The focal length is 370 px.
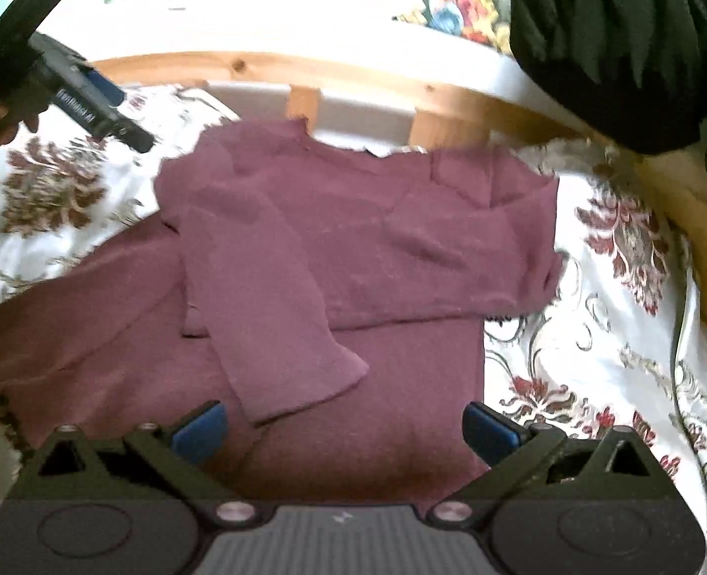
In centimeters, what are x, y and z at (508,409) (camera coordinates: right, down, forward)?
(10.6, 8.1, 22.5)

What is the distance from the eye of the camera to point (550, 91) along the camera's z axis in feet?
1.03

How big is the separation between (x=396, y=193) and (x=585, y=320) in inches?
9.18

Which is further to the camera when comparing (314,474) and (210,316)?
(210,316)

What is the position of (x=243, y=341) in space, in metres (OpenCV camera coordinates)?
(-0.071, 0.035, 0.230)

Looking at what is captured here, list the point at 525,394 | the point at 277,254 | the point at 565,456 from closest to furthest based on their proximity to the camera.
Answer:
the point at 565,456 → the point at 525,394 → the point at 277,254

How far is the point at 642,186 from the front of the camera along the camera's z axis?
36.1cm

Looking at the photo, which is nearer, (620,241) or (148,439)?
(148,439)

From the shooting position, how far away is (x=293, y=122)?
19.56 inches

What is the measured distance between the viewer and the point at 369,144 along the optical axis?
561mm

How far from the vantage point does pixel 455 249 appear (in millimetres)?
317

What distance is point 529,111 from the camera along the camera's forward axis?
479 millimetres

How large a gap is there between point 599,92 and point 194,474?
40.4cm

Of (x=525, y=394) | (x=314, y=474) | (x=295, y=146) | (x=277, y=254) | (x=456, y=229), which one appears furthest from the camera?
(x=295, y=146)

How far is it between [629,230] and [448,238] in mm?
227

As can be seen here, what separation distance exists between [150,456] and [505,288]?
0.965 feet

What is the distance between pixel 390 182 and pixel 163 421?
1.112 feet

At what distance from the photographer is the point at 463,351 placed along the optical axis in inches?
10.24

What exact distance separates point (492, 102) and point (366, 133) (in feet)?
0.67

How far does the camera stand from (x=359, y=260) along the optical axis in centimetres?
31.1

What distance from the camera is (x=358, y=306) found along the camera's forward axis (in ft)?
0.93

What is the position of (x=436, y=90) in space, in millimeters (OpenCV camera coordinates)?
(122, -291, 477)

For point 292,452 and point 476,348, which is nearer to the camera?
point 292,452
